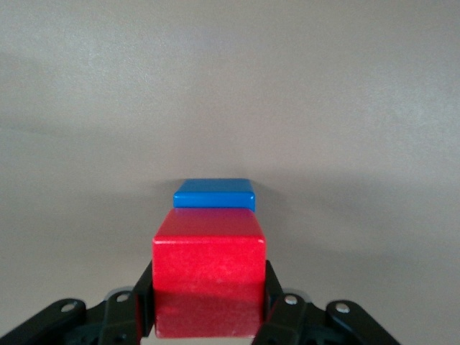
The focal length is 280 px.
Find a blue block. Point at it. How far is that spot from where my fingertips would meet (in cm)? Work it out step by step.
Where the fingertips would meet: pixel (213, 274), depth ≈ 16.4 cm
Blue block: pixel (213, 194), depth ≈ 16.8 cm
Ahead = object depth - fingertip depth = 16.8 - 16.4 = 0.4 cm
Right of the fingertips ≈ 0.0 cm
Down from the fingertips ≈ -4.7 cm
Total distance = sqrt(ahead^2 + right^2 + down^2) = sqrt(0.4^2 + 0.0^2 + (-4.7)^2) = 4.7 cm
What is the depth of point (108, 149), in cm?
20.7
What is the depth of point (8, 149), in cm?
20.6
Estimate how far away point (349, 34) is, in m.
0.196
